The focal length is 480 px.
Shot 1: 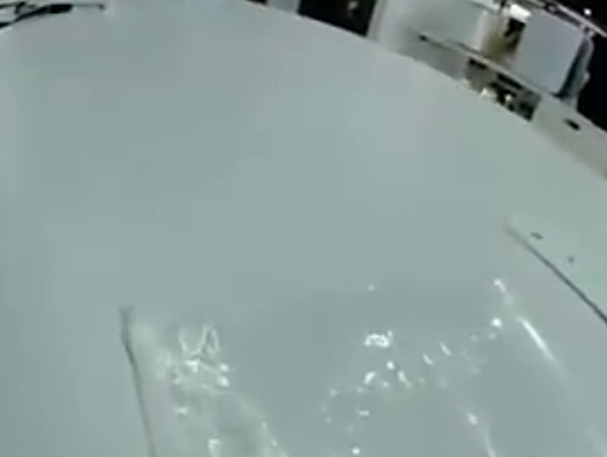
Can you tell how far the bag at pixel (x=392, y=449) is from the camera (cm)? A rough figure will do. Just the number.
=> 17
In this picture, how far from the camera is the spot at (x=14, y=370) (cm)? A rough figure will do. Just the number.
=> 15
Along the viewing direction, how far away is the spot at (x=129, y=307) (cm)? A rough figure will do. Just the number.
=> 19
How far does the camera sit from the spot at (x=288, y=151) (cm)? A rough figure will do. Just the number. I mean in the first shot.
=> 38
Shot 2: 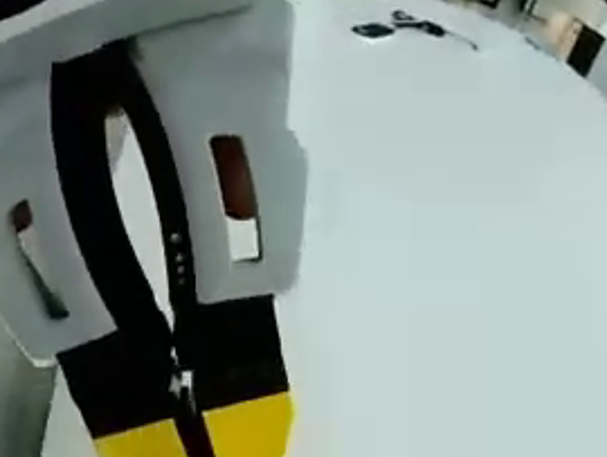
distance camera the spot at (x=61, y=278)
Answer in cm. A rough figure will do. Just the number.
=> 9
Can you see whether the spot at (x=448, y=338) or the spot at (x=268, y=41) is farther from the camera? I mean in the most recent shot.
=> spot at (x=448, y=338)
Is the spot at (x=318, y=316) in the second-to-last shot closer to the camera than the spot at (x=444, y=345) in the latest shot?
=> yep
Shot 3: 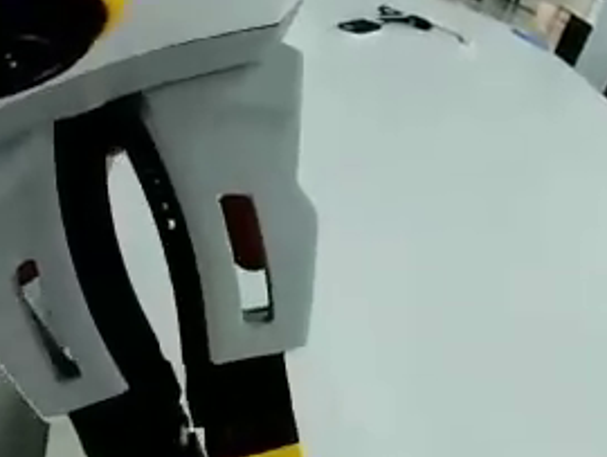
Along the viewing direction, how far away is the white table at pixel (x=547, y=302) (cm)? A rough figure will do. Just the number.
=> 36
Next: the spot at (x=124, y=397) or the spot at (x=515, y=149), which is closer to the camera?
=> spot at (x=124, y=397)
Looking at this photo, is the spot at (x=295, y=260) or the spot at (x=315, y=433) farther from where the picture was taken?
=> spot at (x=315, y=433)
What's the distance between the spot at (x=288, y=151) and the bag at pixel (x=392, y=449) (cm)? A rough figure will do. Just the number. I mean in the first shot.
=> 26
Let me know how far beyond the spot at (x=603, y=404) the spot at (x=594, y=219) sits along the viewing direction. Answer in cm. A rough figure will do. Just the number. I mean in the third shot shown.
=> 22
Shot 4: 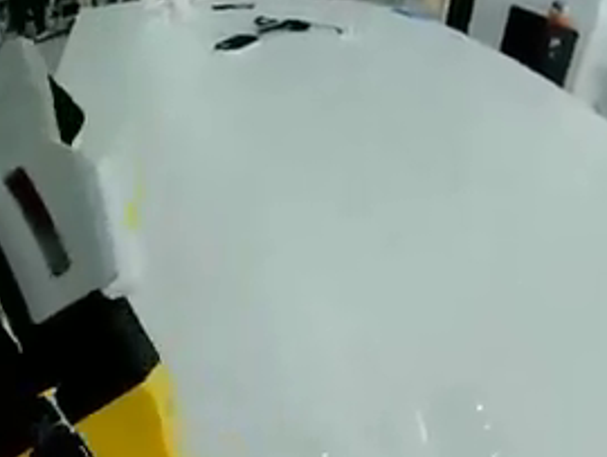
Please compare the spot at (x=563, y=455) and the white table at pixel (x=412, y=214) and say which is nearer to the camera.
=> spot at (x=563, y=455)
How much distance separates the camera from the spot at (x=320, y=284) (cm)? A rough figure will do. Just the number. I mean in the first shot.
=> 24
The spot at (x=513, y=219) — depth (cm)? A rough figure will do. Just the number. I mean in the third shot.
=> 44
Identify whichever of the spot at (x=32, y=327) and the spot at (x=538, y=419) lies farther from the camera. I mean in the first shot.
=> spot at (x=538, y=419)
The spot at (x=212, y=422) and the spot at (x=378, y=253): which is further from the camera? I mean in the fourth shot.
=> spot at (x=378, y=253)
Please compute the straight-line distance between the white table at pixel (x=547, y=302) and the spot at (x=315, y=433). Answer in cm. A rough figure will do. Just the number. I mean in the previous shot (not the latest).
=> 25
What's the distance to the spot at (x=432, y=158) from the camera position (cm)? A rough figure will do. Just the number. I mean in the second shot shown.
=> 49
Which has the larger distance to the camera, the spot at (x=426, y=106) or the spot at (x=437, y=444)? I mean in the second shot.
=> spot at (x=426, y=106)
